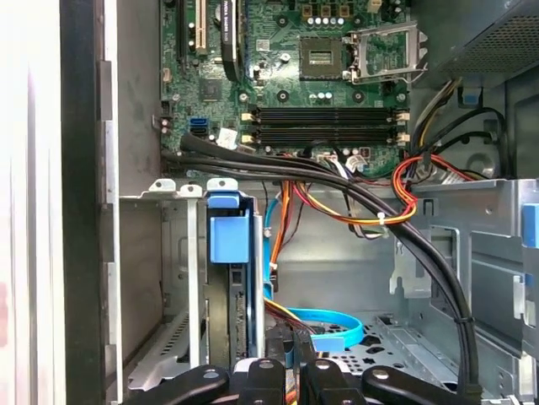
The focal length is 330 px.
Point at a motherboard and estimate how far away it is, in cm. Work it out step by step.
Location: (264, 76)
Edges: (162, 82), (407, 88)
Span in the image = √((407 - 162)² + (88 - 82)²) = 245 px
True span ≈ 24.4 cm
Distance from the camera = focal length · true span / span in the image = 330 · 24.4 / 245 = 32.9 cm
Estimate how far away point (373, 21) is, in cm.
33.1
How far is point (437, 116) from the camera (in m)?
0.337
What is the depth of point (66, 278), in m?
0.172
